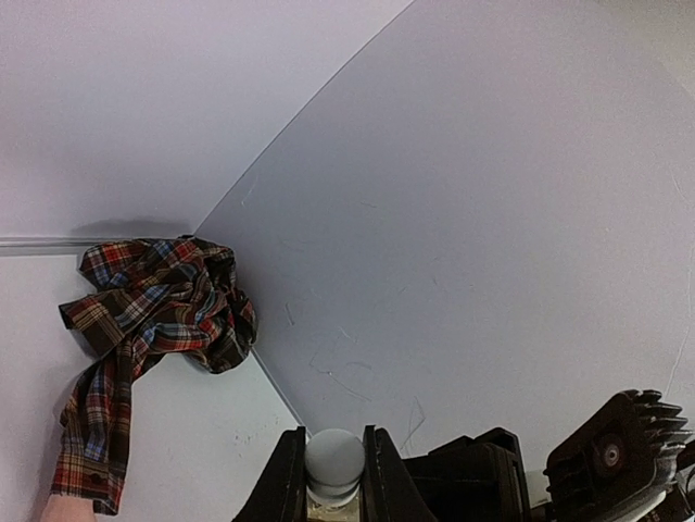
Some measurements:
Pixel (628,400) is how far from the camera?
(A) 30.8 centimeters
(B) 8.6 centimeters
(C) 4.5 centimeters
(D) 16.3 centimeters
(B)
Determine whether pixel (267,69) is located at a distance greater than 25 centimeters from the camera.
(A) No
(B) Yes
(B)
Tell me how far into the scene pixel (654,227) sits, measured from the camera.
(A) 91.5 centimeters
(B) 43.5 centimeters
(B)
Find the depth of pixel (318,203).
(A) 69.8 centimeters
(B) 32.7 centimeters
(A)
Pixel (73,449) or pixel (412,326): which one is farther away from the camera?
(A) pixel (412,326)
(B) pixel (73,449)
(A)
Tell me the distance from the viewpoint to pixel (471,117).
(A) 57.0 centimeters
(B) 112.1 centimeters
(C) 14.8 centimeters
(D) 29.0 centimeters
(A)
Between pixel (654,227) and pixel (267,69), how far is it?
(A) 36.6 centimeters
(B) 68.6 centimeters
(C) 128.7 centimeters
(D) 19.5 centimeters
(B)
